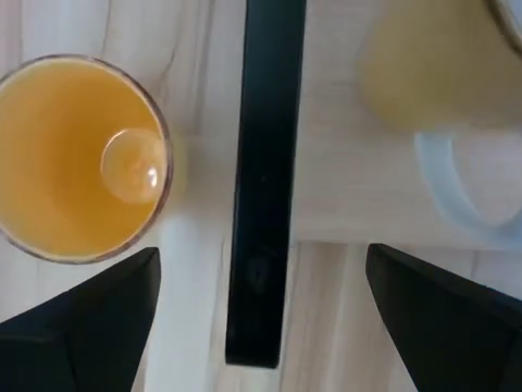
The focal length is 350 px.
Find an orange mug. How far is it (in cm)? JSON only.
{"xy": [69, 158], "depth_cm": 19.1}
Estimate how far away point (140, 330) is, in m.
0.090
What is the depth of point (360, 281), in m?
0.245
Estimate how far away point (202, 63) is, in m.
0.237
